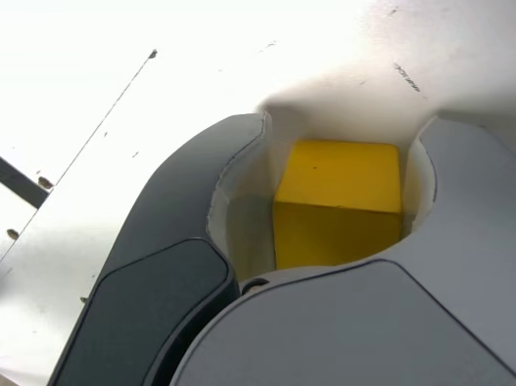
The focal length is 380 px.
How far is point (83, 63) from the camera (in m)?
0.160
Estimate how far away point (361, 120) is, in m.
0.143
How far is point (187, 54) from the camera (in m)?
0.146
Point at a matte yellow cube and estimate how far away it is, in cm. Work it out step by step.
Pixel: (337, 200)
Edges: (273, 204), (400, 204)
Apparent span = 400 − 273 = 127 px
Physical span ≈ 3.8 cm
Distance from the camera = focal length × physical span / apparent span = 380 × 3.8 / 127 = 11.4 cm
